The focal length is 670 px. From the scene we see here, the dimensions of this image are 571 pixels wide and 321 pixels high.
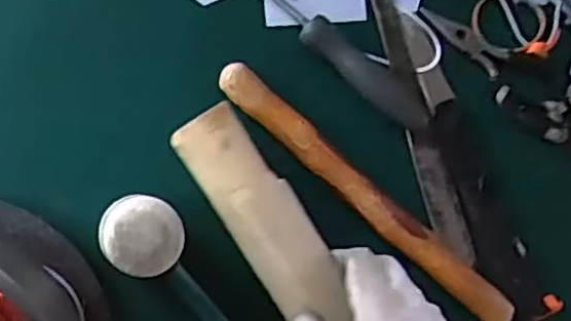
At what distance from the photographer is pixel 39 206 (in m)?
0.428

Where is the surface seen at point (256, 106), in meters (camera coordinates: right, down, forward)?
(-0.020, -0.035, 0.449)

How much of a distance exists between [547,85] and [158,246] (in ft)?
0.958

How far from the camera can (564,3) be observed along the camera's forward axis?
517mm

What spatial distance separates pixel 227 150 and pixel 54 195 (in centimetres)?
12.6

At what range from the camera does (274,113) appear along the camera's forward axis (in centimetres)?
45.0

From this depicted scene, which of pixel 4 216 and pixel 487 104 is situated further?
pixel 487 104

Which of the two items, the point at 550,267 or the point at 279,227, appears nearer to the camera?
the point at 279,227

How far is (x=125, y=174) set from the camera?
0.448 m

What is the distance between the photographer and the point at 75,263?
41.6 centimetres

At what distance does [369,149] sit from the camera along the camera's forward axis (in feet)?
1.588

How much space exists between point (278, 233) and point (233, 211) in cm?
3.0

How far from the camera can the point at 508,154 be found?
0.485 metres

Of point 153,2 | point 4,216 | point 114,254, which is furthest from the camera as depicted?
point 153,2

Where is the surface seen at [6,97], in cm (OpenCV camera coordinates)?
(-18.8, -4.4, 43.7)

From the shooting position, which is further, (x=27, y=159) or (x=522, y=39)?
(x=522, y=39)

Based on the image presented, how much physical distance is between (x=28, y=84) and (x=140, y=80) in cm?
7.6

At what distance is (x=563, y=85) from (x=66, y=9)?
0.339 metres

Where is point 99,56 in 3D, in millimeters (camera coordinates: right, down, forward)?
(-127, -71, 454)

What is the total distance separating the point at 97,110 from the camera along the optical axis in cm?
45.1

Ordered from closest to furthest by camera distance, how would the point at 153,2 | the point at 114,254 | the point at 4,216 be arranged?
the point at 114,254
the point at 4,216
the point at 153,2

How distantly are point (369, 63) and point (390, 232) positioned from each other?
11.3 cm

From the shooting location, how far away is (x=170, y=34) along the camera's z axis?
0.463 meters
